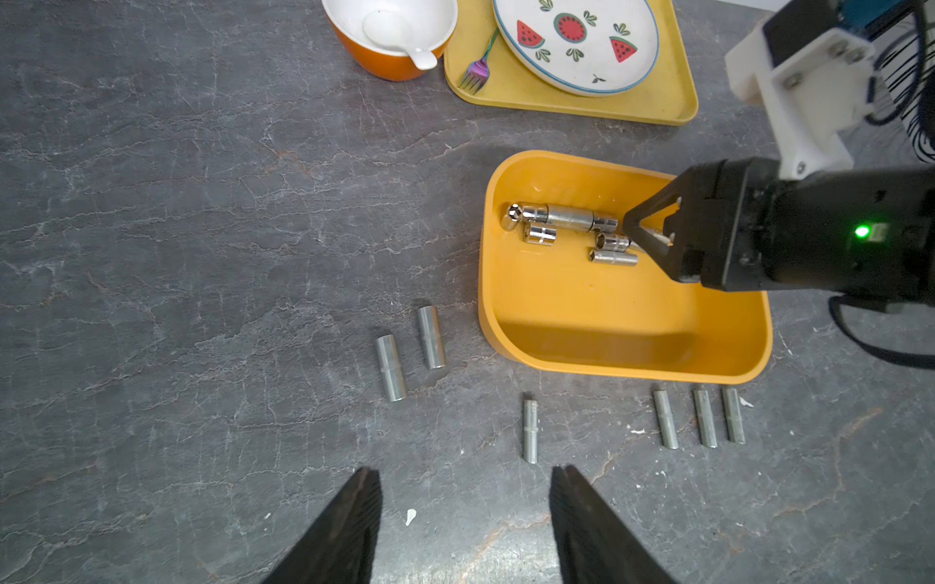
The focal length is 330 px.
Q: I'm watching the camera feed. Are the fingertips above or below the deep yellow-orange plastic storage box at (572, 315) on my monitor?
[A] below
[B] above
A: A
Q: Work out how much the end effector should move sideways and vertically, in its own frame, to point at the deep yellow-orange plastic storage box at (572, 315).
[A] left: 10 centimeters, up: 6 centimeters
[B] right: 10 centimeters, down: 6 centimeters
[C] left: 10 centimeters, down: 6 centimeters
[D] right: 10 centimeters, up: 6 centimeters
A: B
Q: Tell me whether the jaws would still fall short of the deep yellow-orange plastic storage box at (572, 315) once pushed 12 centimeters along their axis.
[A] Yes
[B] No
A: A
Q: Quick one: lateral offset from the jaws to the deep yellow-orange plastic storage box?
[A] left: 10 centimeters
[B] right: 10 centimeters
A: B
